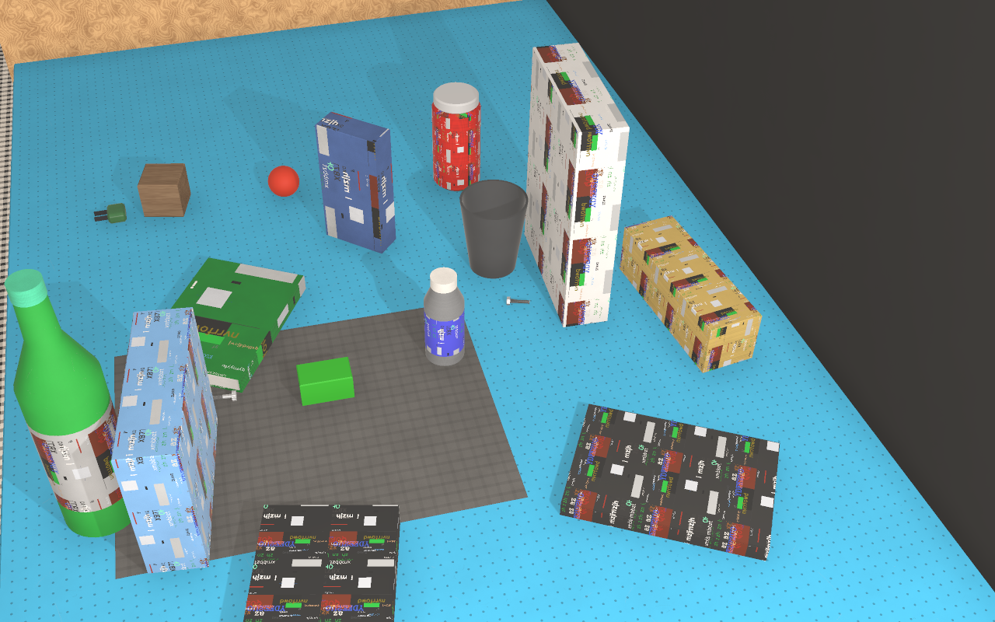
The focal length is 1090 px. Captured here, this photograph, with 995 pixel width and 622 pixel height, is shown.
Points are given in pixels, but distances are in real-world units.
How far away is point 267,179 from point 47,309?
0.647m

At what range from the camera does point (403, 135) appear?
1.638 meters

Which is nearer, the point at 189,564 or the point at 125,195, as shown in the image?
the point at 189,564

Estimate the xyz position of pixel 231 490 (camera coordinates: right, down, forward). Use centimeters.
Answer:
(-27.5, 18.6, 113.0)

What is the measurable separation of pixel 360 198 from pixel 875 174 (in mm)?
620

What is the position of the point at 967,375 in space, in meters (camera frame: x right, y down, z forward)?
(0.445, 0.061, 1.034)

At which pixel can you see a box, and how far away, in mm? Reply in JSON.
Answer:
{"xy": [356, 181], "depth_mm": 1366}

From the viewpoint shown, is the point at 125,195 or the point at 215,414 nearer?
the point at 215,414

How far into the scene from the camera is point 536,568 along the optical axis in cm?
106.6

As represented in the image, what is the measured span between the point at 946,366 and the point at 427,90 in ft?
3.145

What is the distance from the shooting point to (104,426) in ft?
3.313

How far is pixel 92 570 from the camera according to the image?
3.460ft

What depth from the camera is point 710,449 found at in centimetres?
115.9

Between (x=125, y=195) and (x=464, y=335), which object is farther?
(x=125, y=195)

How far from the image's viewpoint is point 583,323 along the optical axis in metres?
1.329

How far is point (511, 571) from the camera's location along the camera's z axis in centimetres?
106.3

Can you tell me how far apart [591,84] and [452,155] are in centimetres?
32.0

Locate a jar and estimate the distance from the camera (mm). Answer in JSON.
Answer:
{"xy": [456, 136], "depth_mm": 1467}

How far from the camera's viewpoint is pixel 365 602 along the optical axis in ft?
3.273
